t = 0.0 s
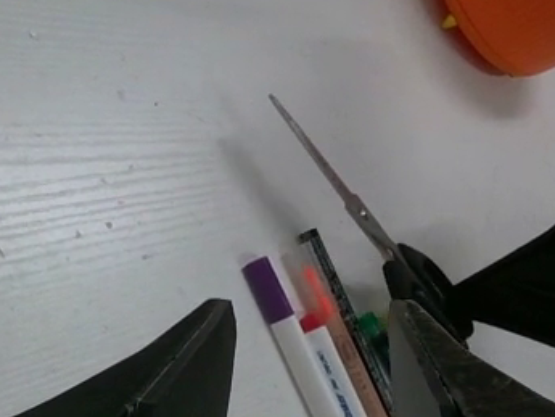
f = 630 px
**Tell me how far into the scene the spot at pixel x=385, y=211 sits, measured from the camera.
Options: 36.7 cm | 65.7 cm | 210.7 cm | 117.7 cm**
36.7 cm

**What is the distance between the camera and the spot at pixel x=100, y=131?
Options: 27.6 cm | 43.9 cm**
27.6 cm

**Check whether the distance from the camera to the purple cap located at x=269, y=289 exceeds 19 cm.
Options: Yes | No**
Yes

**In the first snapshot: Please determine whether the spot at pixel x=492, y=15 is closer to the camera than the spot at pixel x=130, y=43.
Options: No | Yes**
No

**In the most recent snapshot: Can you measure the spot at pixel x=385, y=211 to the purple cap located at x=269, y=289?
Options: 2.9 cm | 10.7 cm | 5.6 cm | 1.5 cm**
10.7 cm

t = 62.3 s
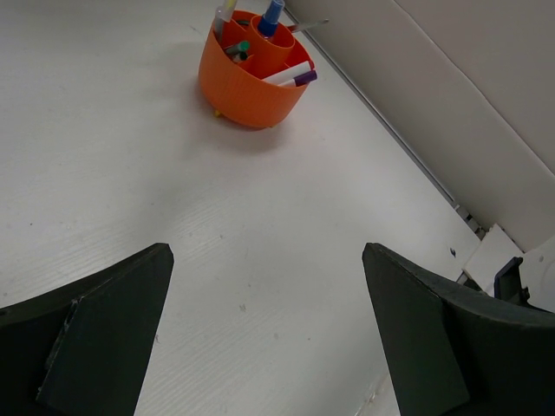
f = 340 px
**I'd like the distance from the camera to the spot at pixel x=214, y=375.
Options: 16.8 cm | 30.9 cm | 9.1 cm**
30.9 cm

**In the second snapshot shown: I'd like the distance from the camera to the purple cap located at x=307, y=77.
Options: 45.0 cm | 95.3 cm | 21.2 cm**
45.0 cm

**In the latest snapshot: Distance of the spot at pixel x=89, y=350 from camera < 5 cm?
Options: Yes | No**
No

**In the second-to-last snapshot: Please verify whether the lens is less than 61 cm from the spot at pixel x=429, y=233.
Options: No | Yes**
Yes

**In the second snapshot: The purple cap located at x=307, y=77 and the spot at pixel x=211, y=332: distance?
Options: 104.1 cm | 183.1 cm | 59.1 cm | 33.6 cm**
33.6 cm

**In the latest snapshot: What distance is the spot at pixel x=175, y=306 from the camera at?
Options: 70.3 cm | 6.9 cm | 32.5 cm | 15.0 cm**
32.5 cm

